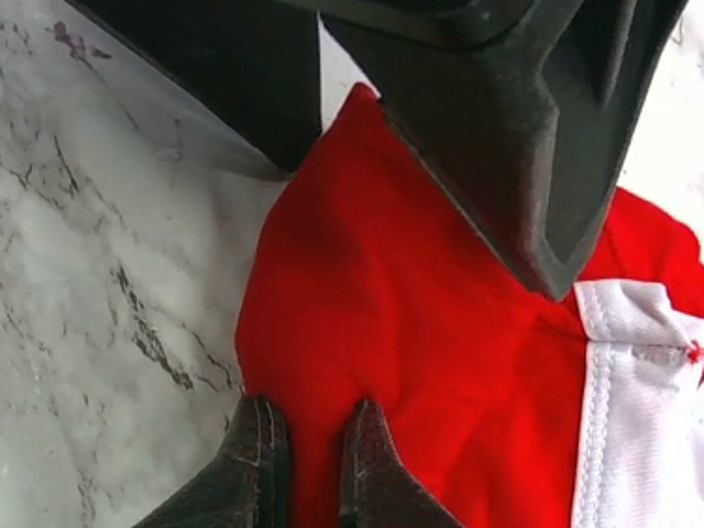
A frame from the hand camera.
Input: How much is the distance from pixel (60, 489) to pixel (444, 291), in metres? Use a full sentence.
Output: The distance separating pixel (60, 489) and pixel (444, 291) is roughly 0.09 m.
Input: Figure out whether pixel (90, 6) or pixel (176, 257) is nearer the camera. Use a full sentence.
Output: Comparing pixel (176, 257) with pixel (90, 6), the nearer to the camera is pixel (90, 6).
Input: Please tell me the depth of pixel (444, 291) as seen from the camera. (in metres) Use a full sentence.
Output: Pixel (444, 291) sits 0.15 m from the camera.
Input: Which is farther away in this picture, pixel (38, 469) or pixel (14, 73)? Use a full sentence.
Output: Comparing pixel (14, 73) and pixel (38, 469), the more distant object is pixel (14, 73).
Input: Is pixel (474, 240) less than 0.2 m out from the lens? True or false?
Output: True
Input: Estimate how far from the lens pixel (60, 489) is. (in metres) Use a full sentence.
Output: Pixel (60, 489) sits 0.14 m from the camera.
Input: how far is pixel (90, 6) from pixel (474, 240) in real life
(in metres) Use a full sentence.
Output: Pixel (90, 6) lies at a distance from pixel (474, 240) of about 0.08 m.
